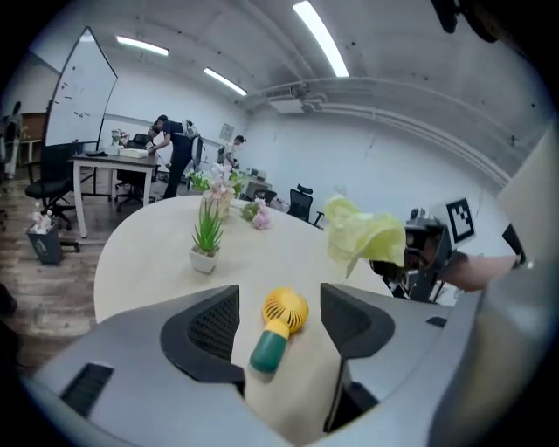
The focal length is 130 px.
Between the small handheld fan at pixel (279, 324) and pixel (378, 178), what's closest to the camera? the small handheld fan at pixel (279, 324)
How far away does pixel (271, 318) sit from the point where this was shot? approximately 0.18 m
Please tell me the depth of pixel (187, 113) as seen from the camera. approximately 2.81 m
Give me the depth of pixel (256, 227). approximately 0.54 m
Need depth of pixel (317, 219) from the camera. approximately 2.53 m
